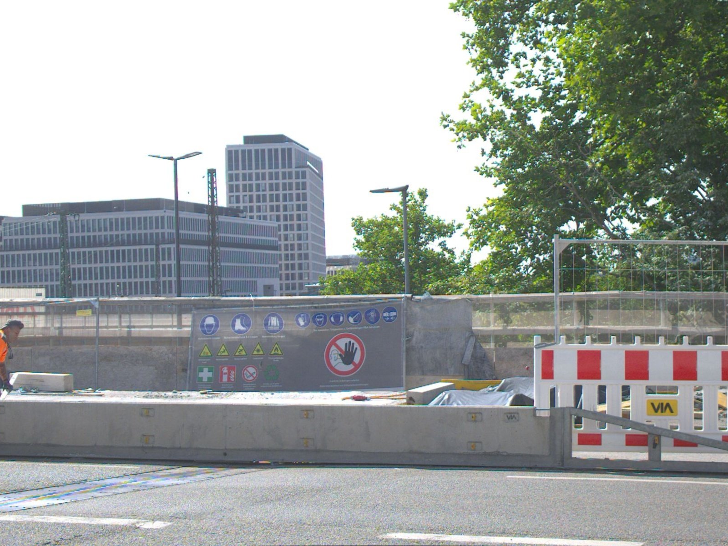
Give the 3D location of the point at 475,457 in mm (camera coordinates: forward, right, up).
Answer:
(13290, 952, -1561)

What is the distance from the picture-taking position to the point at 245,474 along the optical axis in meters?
12.9

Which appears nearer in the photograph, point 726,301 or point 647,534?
point 647,534

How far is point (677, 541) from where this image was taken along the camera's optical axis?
910 centimetres

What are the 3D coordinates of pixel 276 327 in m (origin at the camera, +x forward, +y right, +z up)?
(23.81, -1.33, -0.82)

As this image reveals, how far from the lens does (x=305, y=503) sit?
10876 millimetres

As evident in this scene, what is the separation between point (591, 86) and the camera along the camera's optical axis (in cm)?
2416

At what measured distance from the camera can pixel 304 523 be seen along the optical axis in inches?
388

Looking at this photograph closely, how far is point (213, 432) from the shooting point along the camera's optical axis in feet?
45.7

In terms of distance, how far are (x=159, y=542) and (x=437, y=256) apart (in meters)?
57.7

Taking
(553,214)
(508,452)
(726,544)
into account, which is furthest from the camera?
(553,214)

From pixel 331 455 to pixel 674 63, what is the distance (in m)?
12.2

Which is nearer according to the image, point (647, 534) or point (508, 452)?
point (647, 534)

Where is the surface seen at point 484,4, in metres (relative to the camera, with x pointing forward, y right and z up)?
(28.86, 2.23, 4.95)

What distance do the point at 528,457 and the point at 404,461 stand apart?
1.08 metres

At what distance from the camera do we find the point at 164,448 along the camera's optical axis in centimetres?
1408

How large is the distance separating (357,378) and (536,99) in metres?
7.32

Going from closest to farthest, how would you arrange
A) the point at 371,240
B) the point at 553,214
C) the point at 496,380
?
the point at 496,380 → the point at 553,214 → the point at 371,240

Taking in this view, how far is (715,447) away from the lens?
43.2 feet

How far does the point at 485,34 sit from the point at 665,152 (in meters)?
5.81

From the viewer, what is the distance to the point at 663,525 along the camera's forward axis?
32.2 ft

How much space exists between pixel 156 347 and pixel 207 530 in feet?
49.5
